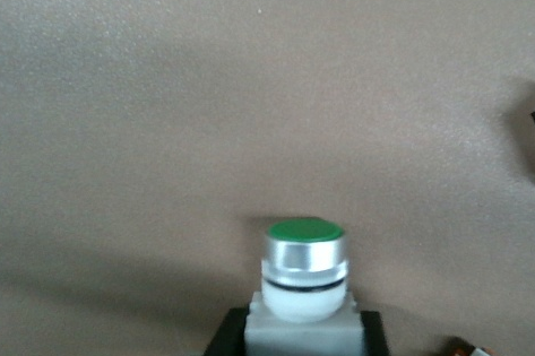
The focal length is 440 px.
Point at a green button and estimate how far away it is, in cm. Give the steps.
Pixel: (301, 229)
Edges: (268, 230), (342, 230)
Span in the image = 342 - 268 = 74 px
Actual span ≈ 2.4 cm
Distance = focal length × actual span / span in the image = 440 × 2.4 / 74 = 14.3 cm
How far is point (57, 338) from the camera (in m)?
0.153
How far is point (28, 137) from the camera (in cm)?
14.1
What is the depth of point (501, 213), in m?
0.161
